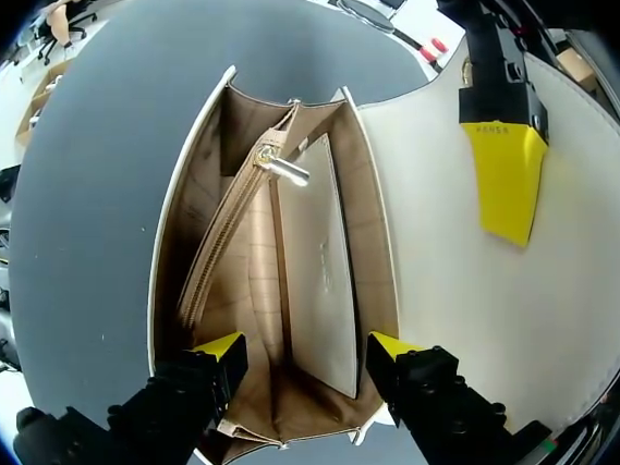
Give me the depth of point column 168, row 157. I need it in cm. 17.1 centimetres
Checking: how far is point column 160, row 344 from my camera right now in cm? 6.7 centimetres
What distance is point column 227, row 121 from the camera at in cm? 9.5 centimetres
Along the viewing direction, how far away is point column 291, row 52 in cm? 25.4 centimetres
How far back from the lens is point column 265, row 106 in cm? 8.8 centimetres
